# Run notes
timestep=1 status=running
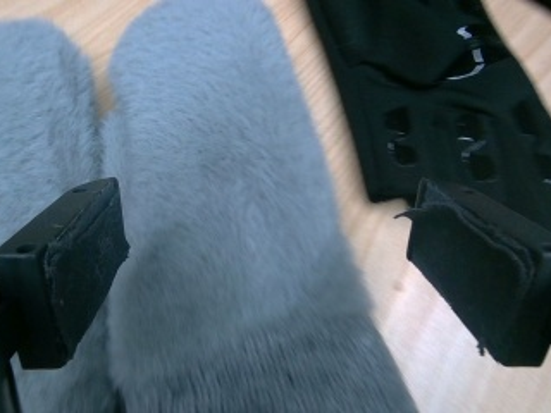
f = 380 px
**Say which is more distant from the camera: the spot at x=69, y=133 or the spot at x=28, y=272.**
spot at x=69, y=133

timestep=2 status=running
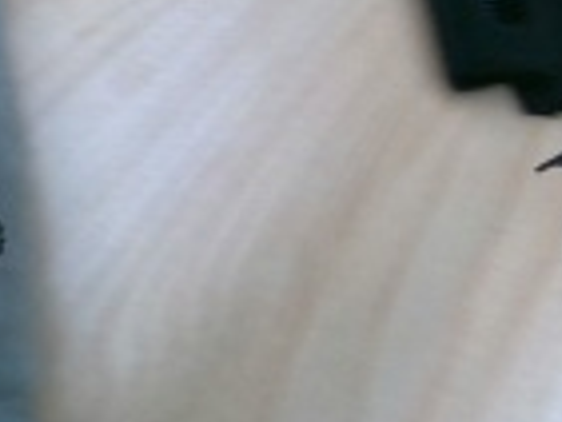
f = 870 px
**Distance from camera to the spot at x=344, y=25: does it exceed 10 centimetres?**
yes

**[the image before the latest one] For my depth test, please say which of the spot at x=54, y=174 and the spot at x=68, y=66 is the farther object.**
spot at x=68, y=66

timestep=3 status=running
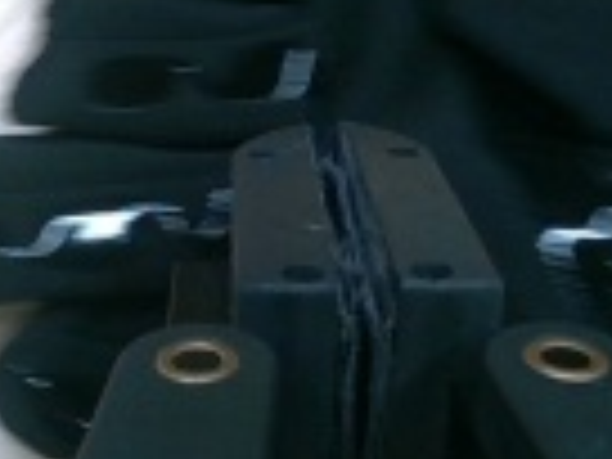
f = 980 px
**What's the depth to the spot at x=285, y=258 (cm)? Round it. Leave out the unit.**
9

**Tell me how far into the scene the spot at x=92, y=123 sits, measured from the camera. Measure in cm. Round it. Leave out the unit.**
13

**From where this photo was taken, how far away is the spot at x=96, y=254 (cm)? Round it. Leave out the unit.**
12

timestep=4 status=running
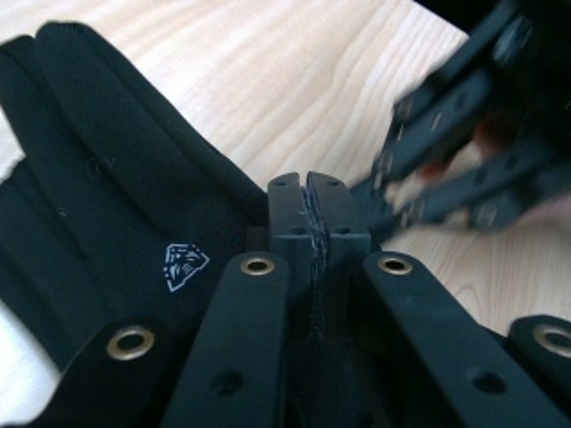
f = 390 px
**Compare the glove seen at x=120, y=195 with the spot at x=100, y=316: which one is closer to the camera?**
spot at x=100, y=316

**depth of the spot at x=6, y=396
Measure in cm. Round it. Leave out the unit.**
13

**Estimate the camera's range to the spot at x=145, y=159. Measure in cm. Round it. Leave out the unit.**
17

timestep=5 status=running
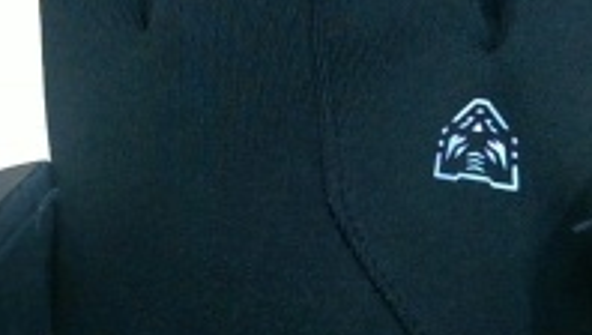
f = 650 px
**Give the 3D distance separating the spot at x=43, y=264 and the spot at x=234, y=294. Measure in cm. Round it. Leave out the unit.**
3

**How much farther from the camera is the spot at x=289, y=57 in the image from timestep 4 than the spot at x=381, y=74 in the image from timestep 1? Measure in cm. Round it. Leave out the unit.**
7

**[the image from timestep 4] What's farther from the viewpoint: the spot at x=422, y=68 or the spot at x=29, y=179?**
spot at x=422, y=68

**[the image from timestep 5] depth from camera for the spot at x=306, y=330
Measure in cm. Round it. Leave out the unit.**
9

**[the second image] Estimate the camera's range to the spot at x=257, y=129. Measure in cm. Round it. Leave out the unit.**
21

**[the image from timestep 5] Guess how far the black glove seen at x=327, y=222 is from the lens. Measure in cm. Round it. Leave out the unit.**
9

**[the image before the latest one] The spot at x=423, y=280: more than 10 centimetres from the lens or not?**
no

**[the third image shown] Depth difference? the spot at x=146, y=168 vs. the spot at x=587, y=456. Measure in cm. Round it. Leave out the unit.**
6

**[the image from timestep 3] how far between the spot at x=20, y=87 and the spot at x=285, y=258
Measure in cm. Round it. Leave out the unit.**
7

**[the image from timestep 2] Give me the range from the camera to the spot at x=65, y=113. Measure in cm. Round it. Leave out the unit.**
21

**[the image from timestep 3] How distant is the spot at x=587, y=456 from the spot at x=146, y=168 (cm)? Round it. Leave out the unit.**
7

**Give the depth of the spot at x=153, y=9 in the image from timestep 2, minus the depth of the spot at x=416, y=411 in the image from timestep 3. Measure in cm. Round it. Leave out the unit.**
14

